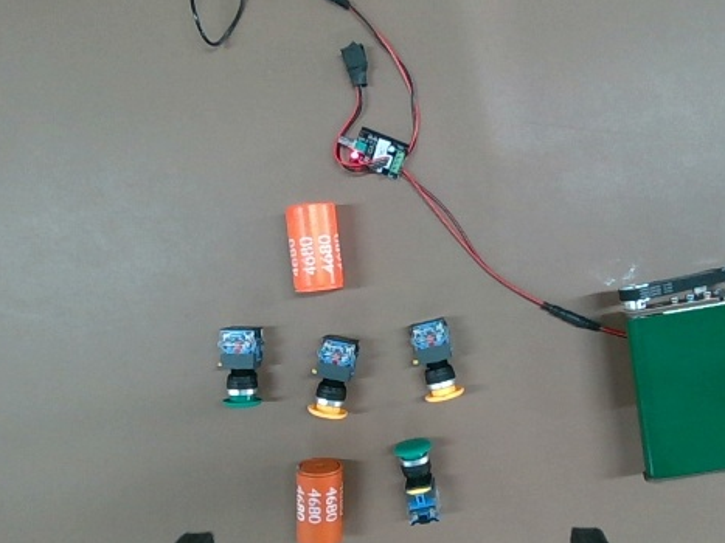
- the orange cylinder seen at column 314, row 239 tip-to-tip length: 8 centimeters
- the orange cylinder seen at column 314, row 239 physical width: 5 centimeters
